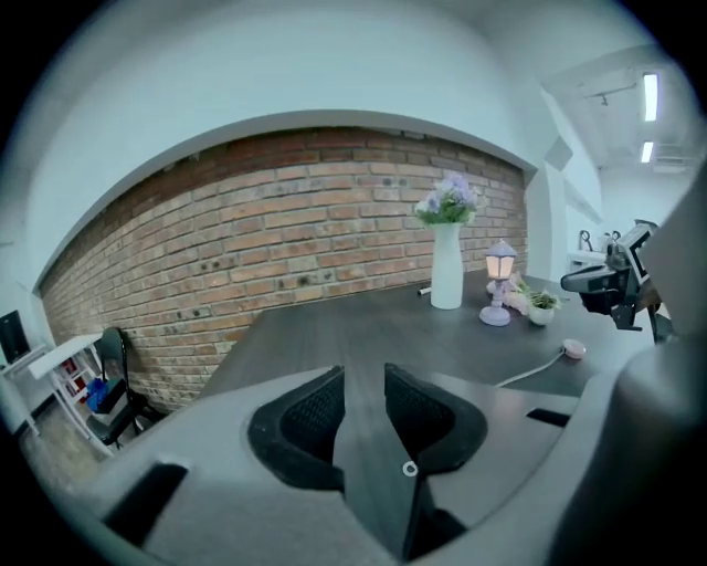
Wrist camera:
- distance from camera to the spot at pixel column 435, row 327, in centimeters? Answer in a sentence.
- The spot at pixel column 435, row 327 lies at roughly 36.4cm from the camera.
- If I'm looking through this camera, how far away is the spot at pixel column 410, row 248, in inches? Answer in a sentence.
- From the viewpoint of this photo, the spot at pixel column 410, row 248 is 27.4in away.
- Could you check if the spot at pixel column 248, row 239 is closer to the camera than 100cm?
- Yes
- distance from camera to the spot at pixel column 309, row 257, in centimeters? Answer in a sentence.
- Relative to the camera, the spot at pixel column 309, row 257 sits at a depth of 61.7cm.
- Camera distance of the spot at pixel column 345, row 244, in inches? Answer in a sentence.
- The range from the camera to the spot at pixel column 345, row 244 is 25.0in.
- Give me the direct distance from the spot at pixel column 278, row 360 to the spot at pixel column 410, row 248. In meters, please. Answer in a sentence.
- Measured point to point, the spot at pixel column 278, row 360 and the spot at pixel column 410, row 248 are 0.635m apart.
